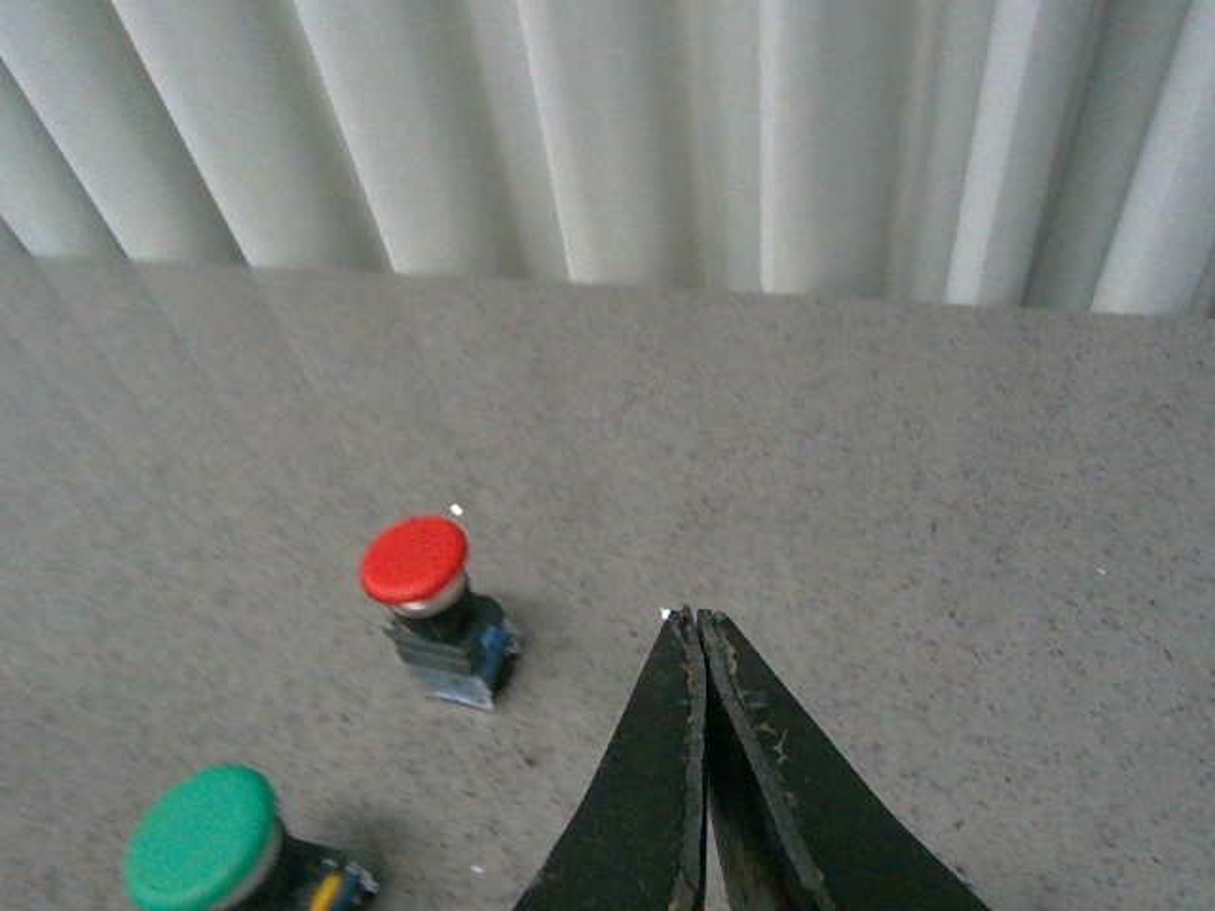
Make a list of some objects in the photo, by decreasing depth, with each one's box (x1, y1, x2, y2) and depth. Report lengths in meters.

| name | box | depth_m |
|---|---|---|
| red push button | [361, 516, 467, 605] | 0.260 |
| green push button | [123, 765, 279, 911] | 0.197 |

